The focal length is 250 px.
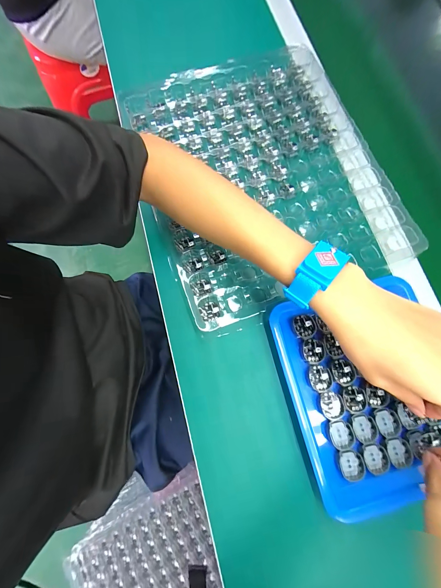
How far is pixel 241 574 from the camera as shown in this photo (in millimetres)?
247

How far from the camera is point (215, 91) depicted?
36.6cm

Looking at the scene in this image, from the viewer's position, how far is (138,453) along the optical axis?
0.34m

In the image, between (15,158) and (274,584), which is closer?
(15,158)

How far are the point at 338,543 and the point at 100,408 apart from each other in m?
0.30

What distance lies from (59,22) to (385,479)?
1.12m

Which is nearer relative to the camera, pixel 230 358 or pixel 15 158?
pixel 15 158

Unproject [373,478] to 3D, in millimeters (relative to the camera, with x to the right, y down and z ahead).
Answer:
(156, 188, 250)

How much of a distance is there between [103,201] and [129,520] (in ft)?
2.43

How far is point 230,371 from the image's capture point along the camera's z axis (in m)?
0.29

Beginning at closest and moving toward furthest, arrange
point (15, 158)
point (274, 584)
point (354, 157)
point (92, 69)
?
point (15, 158) → point (274, 584) → point (354, 157) → point (92, 69)

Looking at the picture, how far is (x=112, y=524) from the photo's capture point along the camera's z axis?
602 mm

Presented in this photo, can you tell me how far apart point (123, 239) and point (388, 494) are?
0.38 meters

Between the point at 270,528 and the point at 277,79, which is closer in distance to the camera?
the point at 270,528

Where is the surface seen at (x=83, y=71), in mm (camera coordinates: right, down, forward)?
(-422, -686, 778)

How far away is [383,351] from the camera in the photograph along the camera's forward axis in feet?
0.60

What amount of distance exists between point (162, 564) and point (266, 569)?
20.19 inches

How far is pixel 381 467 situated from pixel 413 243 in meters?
0.26

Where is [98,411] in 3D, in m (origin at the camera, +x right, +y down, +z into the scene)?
(-0.157, 0.150, 0.320)

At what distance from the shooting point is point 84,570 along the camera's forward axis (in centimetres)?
56.3

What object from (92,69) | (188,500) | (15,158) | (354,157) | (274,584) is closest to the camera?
(15,158)

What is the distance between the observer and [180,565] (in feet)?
1.88

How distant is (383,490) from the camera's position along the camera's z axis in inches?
9.49
